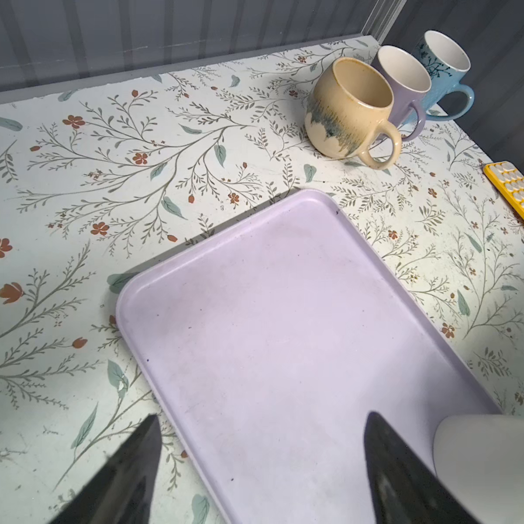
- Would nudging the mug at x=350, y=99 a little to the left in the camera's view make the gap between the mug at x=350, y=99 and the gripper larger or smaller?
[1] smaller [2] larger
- 1
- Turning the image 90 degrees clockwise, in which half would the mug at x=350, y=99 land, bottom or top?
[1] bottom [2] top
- 1
